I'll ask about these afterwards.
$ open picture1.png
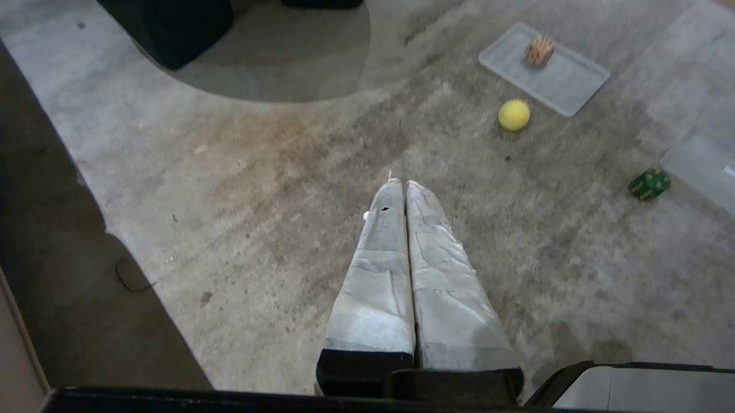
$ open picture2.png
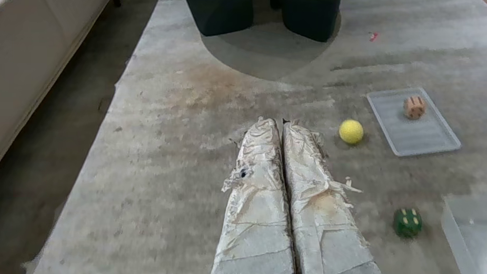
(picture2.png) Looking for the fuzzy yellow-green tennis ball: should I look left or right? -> right
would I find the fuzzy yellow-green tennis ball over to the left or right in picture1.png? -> right
